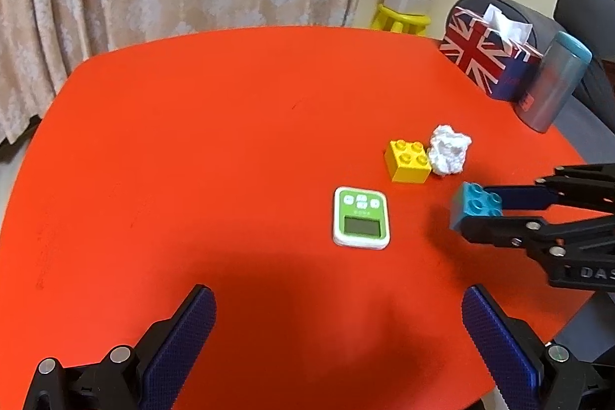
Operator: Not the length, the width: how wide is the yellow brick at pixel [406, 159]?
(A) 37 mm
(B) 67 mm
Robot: A
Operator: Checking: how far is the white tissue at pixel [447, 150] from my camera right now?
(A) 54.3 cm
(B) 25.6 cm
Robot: B
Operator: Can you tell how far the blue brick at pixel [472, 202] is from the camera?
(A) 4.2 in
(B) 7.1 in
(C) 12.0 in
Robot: B
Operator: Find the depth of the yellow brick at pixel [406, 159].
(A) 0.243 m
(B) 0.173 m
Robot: A
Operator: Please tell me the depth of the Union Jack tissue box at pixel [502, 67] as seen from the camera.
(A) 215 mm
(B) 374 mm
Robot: B
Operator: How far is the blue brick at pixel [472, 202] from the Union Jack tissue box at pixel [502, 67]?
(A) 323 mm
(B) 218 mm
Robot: A
